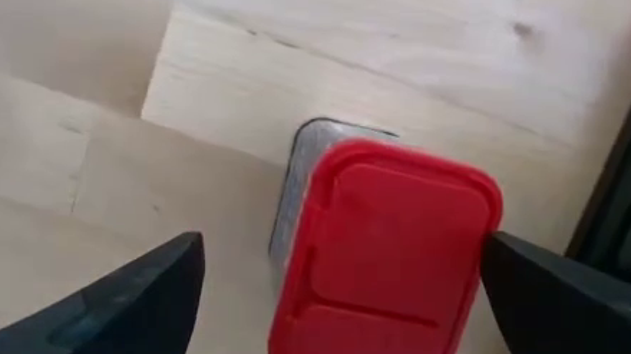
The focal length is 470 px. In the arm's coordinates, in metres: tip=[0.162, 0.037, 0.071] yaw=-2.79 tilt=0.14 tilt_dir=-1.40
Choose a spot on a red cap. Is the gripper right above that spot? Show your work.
Red cap: at (402, 208)
Where the gripper would land: (354, 255)
Gap right in the picture ≈ 0.011 m
Gap up in the picture ≈ 0.012 m
Picture right, in the arm's axes = (cos(yaw), sin(yaw)) = (cos(-2.79), sin(-2.79)) = (-0.939, -0.344)
Picture up, in the arm's axes = (-sin(yaw), cos(yaw)) = (0.344, -0.939)
Move = gap right × picture right + gap up × picture up = 0.011 × (-0.939, -0.344) + 0.012 × (0.344, -0.939) = (-0.006, -0.015) m
Goal = tip + move = (0.162, 0.037) + (-0.006, -0.015) = (0.156, 0.022) m
Length of the move = √((-0.006)² + (-0.015)²) = 0.016 m
Lined up (within 0.02 m)? 0.016 < 0.02, so yes
